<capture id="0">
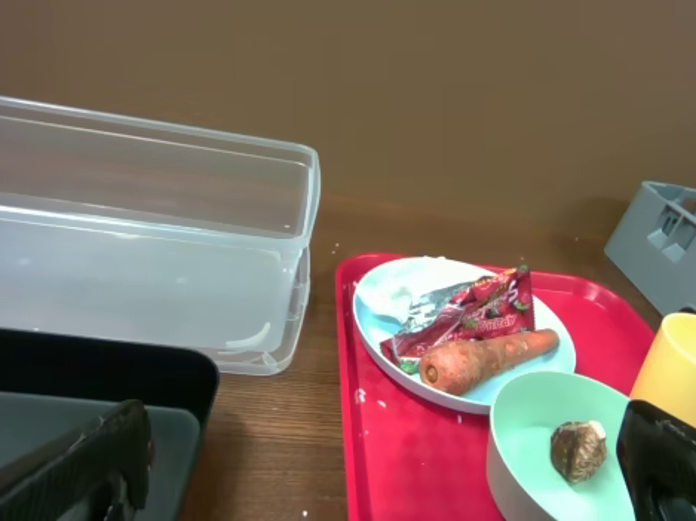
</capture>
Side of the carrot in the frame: right.
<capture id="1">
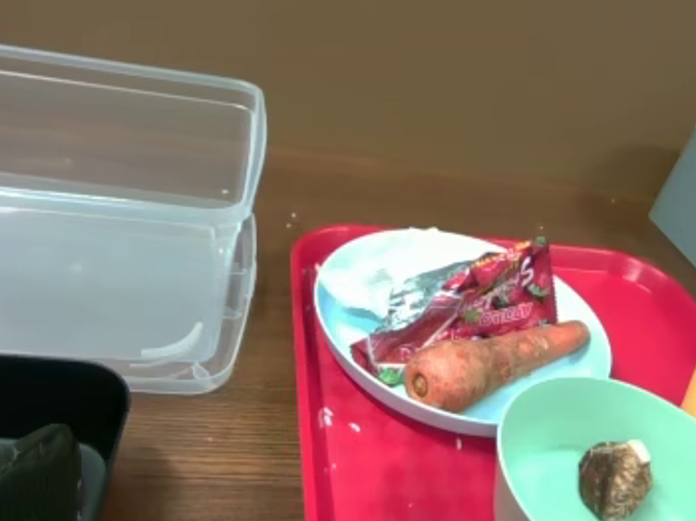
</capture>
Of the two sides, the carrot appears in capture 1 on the right.
